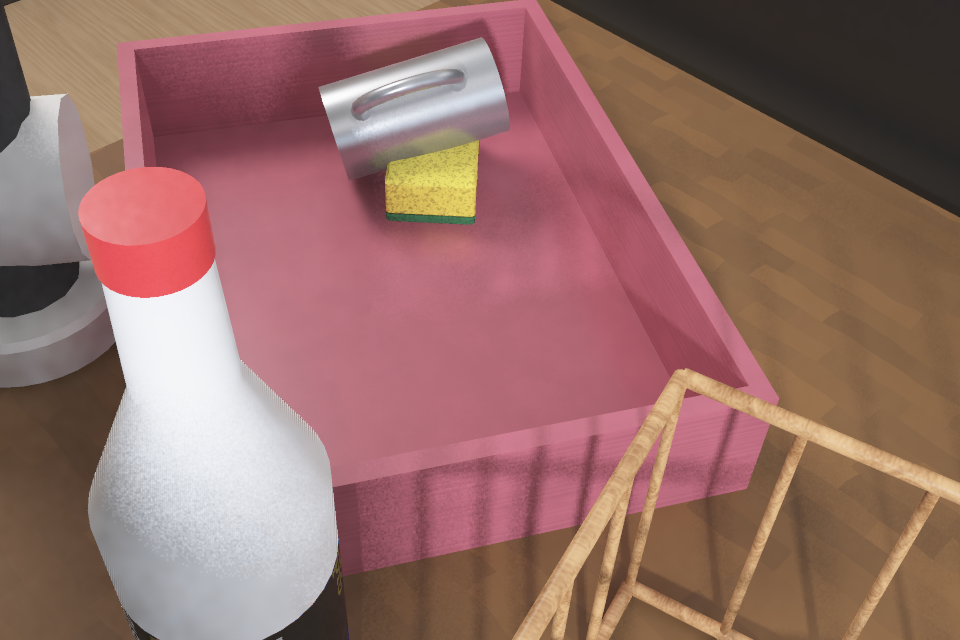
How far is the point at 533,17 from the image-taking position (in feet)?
2.527

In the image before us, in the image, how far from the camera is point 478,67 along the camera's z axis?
0.691 metres

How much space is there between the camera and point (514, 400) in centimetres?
60.9

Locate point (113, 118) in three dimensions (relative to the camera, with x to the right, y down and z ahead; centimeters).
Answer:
(-64.2, -35.3, 186.3)

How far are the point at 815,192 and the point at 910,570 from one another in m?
0.308

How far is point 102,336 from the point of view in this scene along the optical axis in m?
0.615

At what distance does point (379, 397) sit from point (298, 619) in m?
0.264

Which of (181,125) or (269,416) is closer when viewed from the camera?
(269,416)

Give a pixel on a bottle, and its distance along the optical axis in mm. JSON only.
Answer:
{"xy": [200, 442], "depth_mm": 296}

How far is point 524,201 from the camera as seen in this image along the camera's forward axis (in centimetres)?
73.6

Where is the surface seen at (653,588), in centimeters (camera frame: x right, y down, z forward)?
(8.6, 13.4, 53.0)

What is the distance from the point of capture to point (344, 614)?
15.58 inches

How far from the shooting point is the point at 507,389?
615mm

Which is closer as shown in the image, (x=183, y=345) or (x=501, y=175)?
(x=183, y=345)

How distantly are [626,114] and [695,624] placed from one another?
43.4 cm

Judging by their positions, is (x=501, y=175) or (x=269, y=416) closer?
(x=269, y=416)

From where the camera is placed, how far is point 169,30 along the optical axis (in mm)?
2074

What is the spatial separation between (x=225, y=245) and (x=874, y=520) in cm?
42.6
